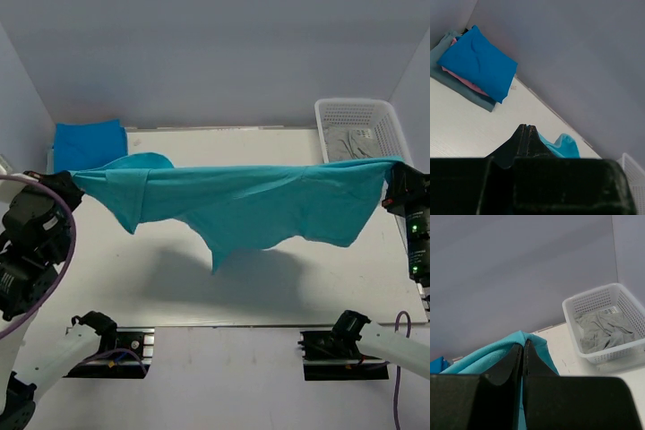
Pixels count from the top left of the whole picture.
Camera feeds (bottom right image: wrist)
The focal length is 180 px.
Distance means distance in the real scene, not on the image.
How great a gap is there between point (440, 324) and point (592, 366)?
0.717 metres

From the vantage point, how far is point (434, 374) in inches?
1.30

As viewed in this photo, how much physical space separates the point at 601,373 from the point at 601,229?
0.516 m

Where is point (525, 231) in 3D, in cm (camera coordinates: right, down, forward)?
(-4.3, -32.4, 62.4)

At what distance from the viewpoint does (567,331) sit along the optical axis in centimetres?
80.8

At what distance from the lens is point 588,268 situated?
0.736m

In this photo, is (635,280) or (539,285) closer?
(635,280)

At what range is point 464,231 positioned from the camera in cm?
60.2

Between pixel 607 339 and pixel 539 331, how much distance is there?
1.163 ft

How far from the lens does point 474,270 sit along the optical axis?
0.692 meters

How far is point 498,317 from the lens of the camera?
84.7 centimetres

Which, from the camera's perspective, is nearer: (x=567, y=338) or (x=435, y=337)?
(x=567, y=338)

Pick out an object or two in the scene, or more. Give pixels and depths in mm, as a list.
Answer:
- basket (616, 351): 574 mm
- grey fabric (603, 331): 716 mm

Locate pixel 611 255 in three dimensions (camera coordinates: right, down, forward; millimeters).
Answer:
(297, -267, 712)

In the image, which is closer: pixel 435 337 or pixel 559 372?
pixel 559 372

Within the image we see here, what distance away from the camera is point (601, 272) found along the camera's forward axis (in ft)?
2.469

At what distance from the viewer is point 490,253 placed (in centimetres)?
65.9

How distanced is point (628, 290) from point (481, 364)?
0.722 meters
